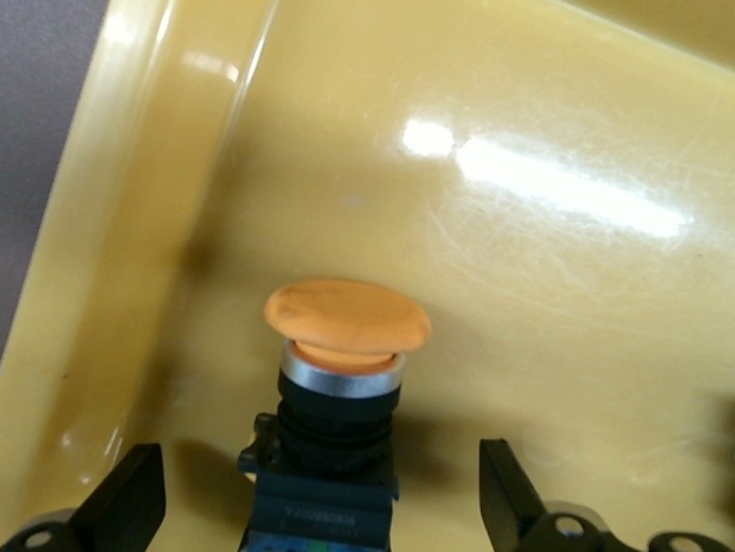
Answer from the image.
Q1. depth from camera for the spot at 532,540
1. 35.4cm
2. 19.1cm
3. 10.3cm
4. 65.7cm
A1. 3. 10.3cm

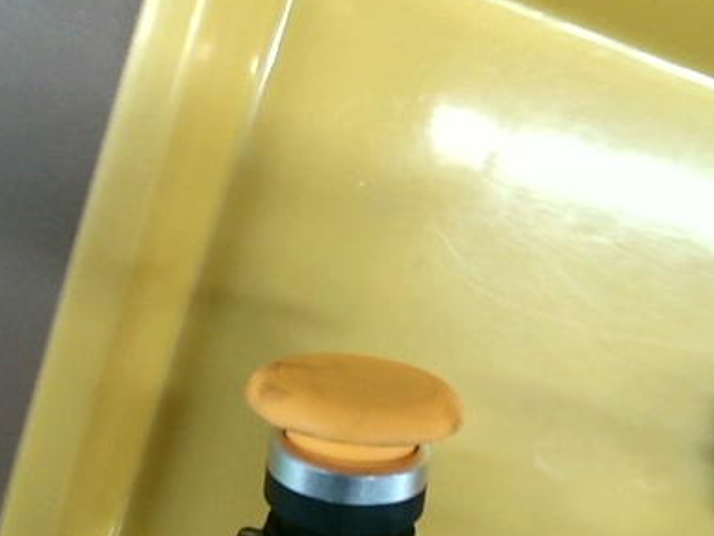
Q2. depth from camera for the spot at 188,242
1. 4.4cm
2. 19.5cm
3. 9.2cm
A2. 2. 19.5cm

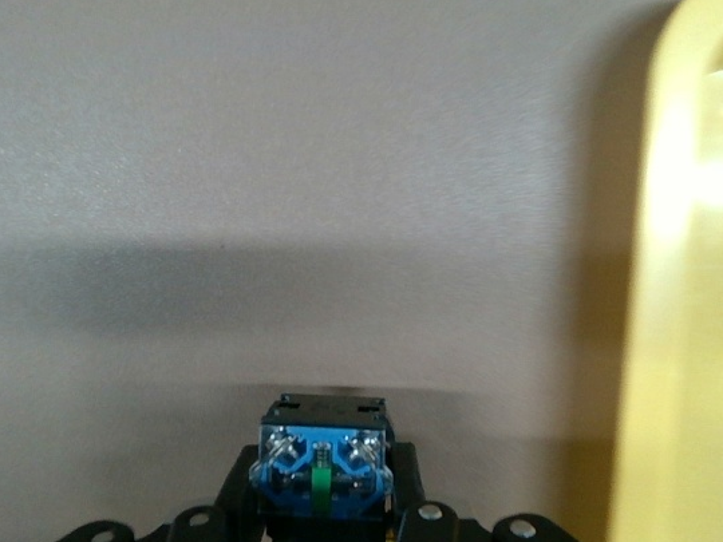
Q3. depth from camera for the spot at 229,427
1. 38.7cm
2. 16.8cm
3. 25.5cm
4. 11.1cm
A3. 2. 16.8cm

